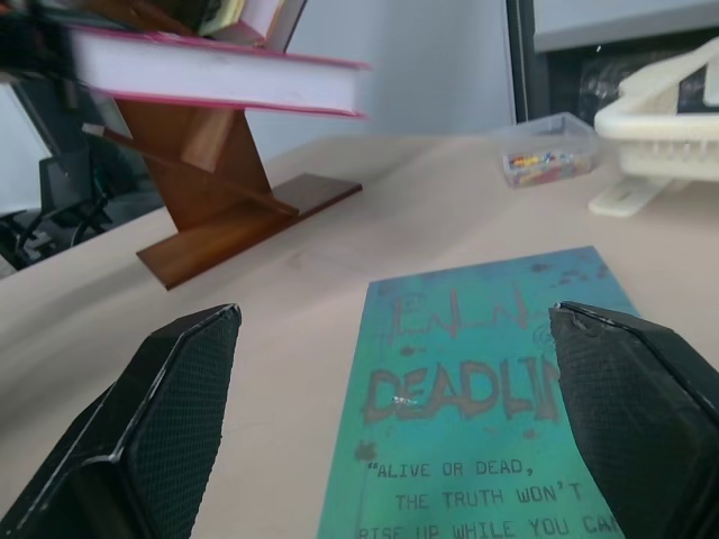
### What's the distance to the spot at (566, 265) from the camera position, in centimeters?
Roughly 29 cm.

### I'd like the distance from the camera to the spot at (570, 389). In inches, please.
I'd say 4 in.

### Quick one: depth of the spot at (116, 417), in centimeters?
Close to 6 cm.

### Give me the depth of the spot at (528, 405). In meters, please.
Estimated at 0.20 m.

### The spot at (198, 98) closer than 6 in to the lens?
No

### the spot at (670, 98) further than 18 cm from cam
Yes

